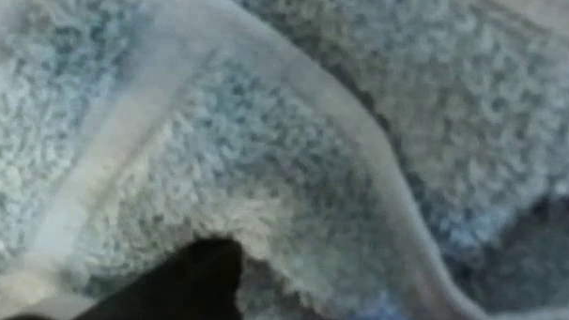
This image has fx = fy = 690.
The camera is separated from the spot at pixel (146, 4) by 11.9cm.
From the look of it, the spot at pixel (123, 190) is 13.1cm from the camera.
The straight-line distance between the spot at pixel (395, 91) and the spot at pixel (146, 4) is 4.6cm.
